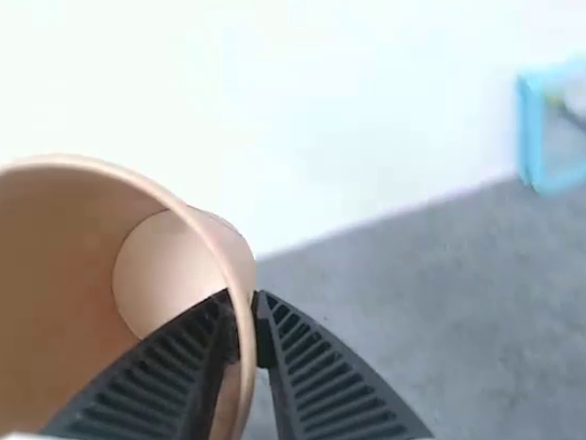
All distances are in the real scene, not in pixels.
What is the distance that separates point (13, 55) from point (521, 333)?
447 millimetres

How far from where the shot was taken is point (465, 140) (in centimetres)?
49.7

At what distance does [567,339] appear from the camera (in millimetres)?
394

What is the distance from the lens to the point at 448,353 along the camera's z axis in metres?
0.408

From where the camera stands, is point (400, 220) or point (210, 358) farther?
point (400, 220)

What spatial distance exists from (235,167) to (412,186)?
0.636 ft

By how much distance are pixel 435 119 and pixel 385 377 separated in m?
0.245

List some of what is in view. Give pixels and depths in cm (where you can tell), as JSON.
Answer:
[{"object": "paper cup", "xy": [47, 303]}, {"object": "blue box", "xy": [569, 120], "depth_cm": 50.9}]

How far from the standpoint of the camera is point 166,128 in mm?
411

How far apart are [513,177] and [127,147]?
0.393m

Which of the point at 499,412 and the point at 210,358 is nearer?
the point at 210,358

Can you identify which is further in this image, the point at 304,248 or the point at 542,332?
the point at 304,248

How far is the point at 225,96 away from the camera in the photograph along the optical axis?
403mm

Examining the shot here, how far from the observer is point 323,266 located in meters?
0.500

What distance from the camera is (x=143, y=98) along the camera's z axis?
38.9cm

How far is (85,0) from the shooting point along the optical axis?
337 mm

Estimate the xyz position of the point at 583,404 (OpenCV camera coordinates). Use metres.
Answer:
(0.212, 0.135, 0.360)

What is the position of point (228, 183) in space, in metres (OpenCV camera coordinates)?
(-0.061, -0.035, 0.463)
